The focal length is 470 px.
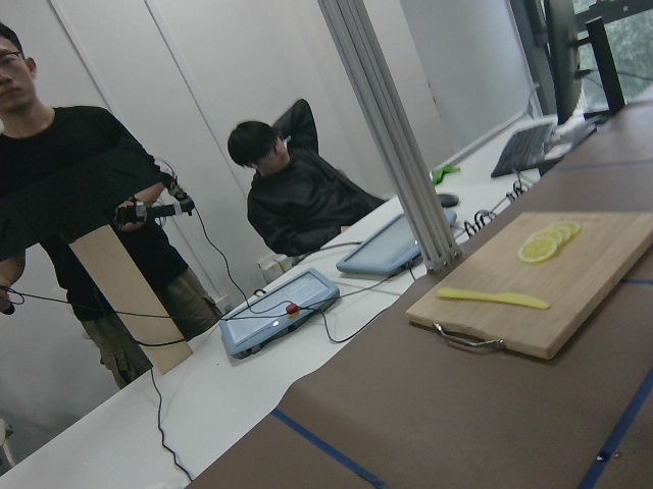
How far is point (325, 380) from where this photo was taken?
68.9cm

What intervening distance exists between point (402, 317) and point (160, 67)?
2213mm

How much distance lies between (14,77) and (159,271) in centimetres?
67.4

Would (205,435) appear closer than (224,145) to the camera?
Yes

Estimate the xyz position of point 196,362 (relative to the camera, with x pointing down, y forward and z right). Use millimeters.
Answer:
(287, 1182, -325)

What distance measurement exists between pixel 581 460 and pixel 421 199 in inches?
18.53

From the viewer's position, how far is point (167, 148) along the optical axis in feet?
8.14

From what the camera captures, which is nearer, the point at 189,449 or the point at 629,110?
the point at 189,449

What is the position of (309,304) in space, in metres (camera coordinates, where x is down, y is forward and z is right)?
(0.136, 1.133, -0.042)

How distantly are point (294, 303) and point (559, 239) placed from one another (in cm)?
65.1

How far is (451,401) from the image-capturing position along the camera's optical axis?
54.9cm

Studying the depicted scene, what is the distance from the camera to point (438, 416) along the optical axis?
53.9 centimetres

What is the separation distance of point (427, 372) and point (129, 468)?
2.083 feet

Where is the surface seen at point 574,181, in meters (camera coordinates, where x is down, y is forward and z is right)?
(-0.131, 0.946, 0.494)

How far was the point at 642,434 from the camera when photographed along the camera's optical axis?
16.33 inches

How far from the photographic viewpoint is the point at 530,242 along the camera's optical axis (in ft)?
2.43

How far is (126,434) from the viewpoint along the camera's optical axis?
1.01m

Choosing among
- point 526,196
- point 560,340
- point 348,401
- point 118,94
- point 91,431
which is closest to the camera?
point 560,340

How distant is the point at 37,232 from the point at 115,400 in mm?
453

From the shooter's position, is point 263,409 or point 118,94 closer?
point 263,409

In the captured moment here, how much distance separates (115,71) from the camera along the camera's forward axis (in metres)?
2.32

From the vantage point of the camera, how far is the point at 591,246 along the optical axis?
0.68 metres

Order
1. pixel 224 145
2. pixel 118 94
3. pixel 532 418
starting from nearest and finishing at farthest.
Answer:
1. pixel 532 418
2. pixel 118 94
3. pixel 224 145
